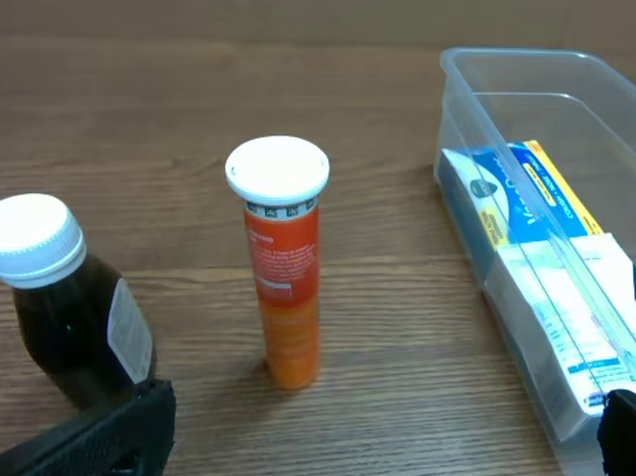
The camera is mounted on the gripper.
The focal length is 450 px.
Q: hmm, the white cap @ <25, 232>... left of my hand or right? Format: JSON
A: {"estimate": "left"}
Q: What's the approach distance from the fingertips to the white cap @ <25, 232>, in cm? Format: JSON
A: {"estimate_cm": 6.5}
